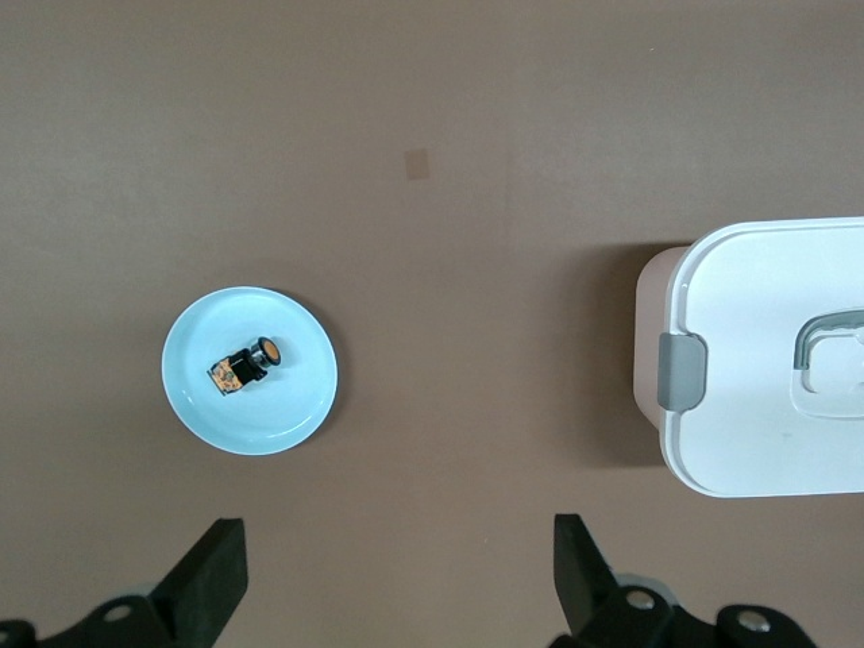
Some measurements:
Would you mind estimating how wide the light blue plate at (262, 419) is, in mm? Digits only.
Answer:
186
